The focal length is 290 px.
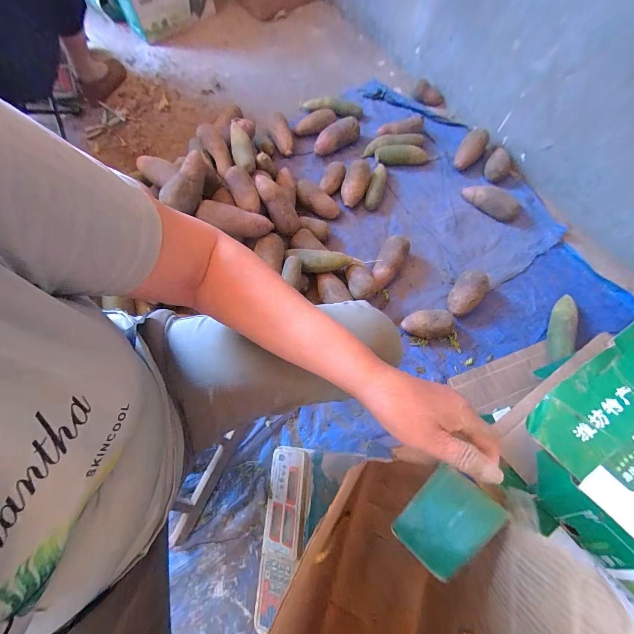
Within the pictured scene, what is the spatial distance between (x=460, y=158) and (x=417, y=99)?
1.031 ft

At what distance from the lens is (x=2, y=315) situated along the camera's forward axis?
149 mm

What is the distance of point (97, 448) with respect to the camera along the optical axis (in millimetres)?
207

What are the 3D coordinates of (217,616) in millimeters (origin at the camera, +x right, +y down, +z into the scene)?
(-200, 599, 576)

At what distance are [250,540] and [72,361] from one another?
62.2 cm

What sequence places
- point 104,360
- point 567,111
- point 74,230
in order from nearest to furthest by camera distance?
point 74,230
point 104,360
point 567,111

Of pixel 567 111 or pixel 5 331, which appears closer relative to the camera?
pixel 5 331

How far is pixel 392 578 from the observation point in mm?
449

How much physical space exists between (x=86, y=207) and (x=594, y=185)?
1.15 m

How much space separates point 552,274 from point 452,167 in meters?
0.46

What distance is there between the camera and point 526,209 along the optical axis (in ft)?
2.85

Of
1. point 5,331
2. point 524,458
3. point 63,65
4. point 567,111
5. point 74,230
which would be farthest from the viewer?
point 63,65

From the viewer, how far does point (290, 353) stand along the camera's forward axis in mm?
273

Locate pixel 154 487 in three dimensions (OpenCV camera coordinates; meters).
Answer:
(-0.177, 0.185, 0.314)

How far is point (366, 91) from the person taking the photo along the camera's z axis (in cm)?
103.2

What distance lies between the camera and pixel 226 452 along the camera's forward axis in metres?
0.66

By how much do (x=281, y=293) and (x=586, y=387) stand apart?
1.478ft

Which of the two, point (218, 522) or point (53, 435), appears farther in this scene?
point (218, 522)

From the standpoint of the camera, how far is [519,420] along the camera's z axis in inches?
19.97

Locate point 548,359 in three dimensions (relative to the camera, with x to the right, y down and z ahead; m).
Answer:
(0.583, 0.106, 0.724)

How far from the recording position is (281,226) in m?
0.80

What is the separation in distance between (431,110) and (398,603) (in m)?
1.36

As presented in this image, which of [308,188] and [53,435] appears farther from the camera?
[308,188]
